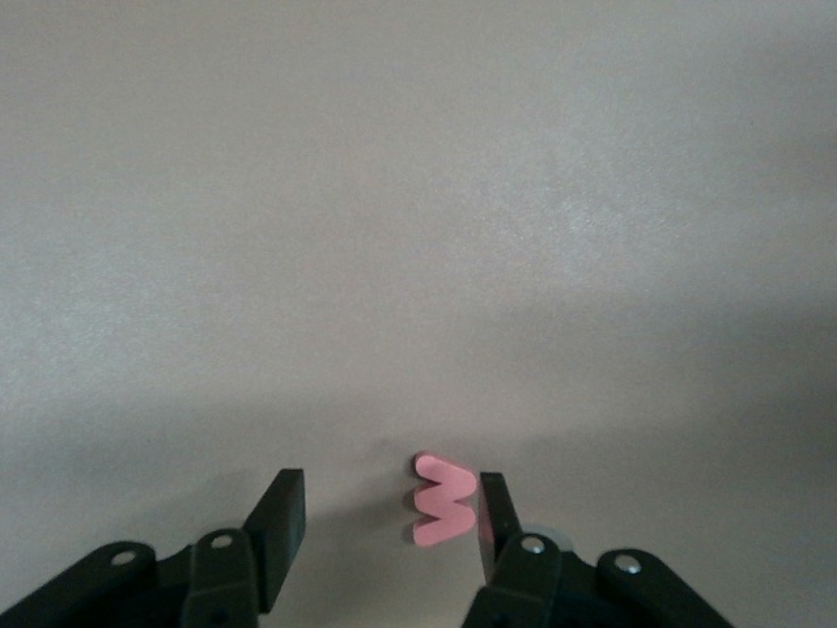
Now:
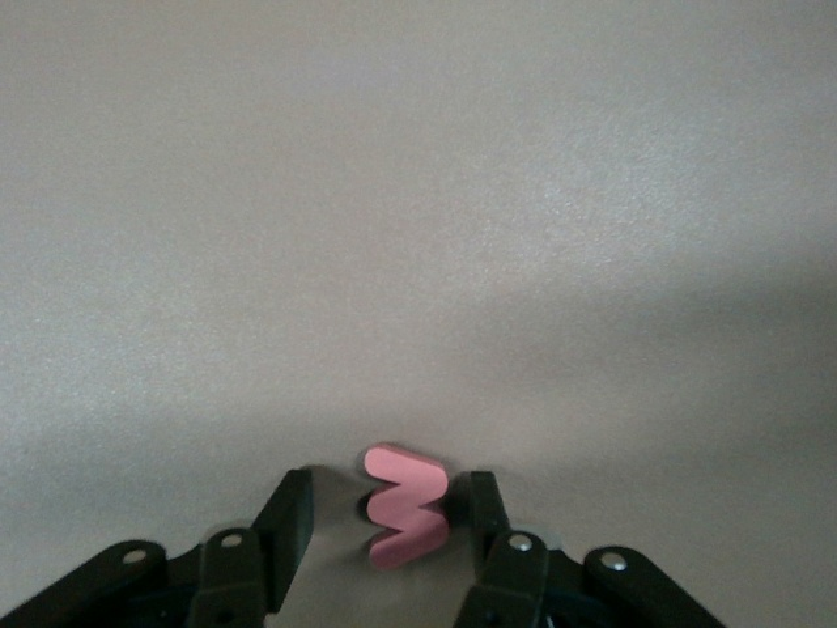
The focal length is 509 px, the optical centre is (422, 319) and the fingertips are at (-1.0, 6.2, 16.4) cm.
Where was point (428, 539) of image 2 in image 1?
[460, 526]
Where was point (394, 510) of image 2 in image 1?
[433, 502]
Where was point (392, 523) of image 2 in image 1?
[432, 512]
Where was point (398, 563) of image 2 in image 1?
[435, 542]
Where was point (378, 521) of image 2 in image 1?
[422, 510]
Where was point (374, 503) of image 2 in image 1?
[419, 497]
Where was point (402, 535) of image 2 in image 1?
[439, 522]
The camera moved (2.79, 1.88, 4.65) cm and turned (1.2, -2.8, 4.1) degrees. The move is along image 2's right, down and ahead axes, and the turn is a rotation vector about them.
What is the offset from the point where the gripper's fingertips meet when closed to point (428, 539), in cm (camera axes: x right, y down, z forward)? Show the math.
In image 1: (460, 526)
Lens distortion: small
Without the rotation = (460, 526) rotated by (-1.2, 2.8, -4.1) degrees = (501, 536)
Disparity in x = 501 − 428 = 73 px
Pixels from centre = 501 − 422 = 79 px
Depth = (focal length × move right − pixels from centre × move ahead) ÷ disparity = (509 × 2.79 − 79 × 4.65) ÷ 73 = (1420.11 − 367.35) ÷ 73 = 1052.76 ÷ 73 = 14.4 cm
Right of the camera = (x − centre x) × depth ÷ focal length = (428 − 422) × 14.4 ÷ 509 = 0.2 cm
Down from the camera = (y − centre y) × depth ÷ focal length = (539 − 319) × 14.4 ÷ 509 = 6.2 cm
From the fingertips = (right, down, depth) − fingertips = (0.2, 6.2, 14.4) − (-1.0, 6.2, 16.4) = (1.2, 0.0, -2.0) cm
Between the fingers? yes
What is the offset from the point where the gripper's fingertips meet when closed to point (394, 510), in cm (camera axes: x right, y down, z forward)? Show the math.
In image 1: (433, 502)
Lens distortion: small
Without the rotation = (433, 502) rotated by (-1.2, 2.8, -4.1) degrees = (472, 513)
Disparity in x = 472 − 394 = 78 px
Pixels from centre = 472 − 422 = 50 px
Depth = (focal length × move right − pixels from centre × move ahead) ÷ disparity = (509 × 2.79 − 50 × 4.65) ÷ 78 = (1420.11 − 232.5) ÷ 78 = 1187.61 ÷ 78 = 15.2 cm
Right of the camera = (x − centre x) × depth ÷ focal length = (394 − 422) × 15.2 ÷ 509 = -0.8 cm
Down from the camera = (y − centre y) × depth ÷ focal length = (510 − 319) × 15.2 ÷ 509 = 5.7 cm
From the fingertips = (right, down, depth) − fingertips = (-0.8, 5.7, 15.2) − (-1.0, 6.2, 16.4) = (0.2, -0.5, -1.2) cm
Between the fingers? yes
